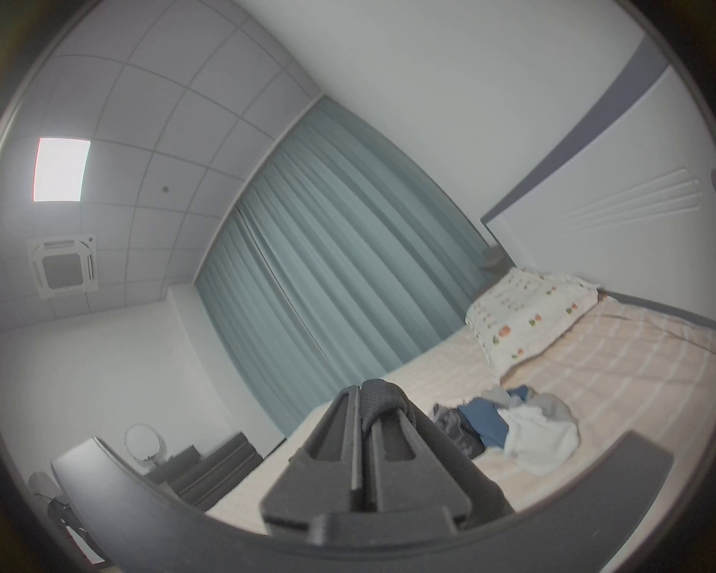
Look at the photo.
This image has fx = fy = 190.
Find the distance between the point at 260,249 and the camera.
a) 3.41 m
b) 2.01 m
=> b)
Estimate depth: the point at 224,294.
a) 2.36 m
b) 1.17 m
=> a)
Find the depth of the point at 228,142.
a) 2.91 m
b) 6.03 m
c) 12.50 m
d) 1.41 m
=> d)
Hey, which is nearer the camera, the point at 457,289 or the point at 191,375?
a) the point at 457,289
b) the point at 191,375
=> a)
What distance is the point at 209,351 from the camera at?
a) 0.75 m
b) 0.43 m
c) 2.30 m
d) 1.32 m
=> c)
